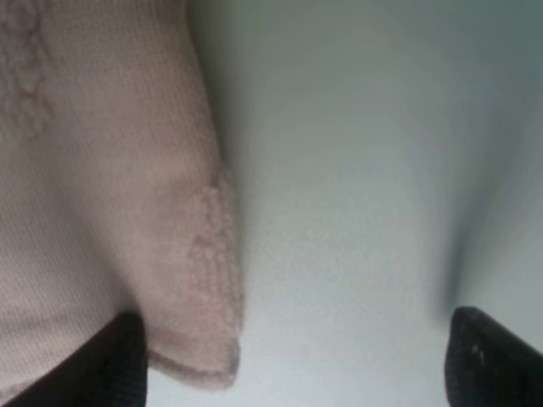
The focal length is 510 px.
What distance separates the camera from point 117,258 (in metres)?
0.121

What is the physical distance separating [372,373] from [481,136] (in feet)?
0.226

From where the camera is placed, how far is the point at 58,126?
10.7 cm

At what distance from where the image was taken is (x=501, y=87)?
0.109m

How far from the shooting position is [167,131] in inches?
4.18

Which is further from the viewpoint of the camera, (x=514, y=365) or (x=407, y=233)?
(x=407, y=233)

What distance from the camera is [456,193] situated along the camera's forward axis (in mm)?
119

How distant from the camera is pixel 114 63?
0.329 feet

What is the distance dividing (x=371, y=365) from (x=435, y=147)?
6.2cm

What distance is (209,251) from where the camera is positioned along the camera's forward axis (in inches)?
4.62

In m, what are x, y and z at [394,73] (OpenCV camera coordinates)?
(0.026, -0.026, 0.107)

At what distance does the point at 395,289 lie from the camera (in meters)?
0.129

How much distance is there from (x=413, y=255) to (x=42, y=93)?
3.53 inches

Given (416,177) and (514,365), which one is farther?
(416,177)

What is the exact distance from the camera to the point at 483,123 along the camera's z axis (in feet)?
0.367

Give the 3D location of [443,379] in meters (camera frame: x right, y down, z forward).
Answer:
(0.047, 0.048, 0.142)

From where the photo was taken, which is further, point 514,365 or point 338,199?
point 338,199

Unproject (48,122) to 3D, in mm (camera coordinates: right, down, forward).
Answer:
(-45, -16, 106)

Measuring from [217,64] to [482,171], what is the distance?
0.063 metres

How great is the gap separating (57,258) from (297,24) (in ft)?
0.243

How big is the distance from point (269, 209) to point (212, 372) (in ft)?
0.154
